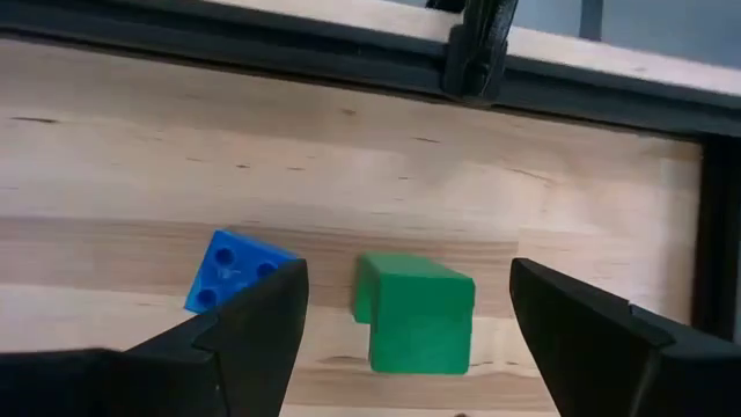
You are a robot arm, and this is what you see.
Operator: Interpolating halfway from the green block @ <413, 312> toward the blue block @ <232, 270>, is the new point to the left or right of where you started?
Robot: Left
Operator: If the blue block @ <232, 270> and the green block @ <413, 312> were packed in a box in reverse order from how the photo shows them, which side would the green block @ <413, 312> be on, right or left?
Robot: Left
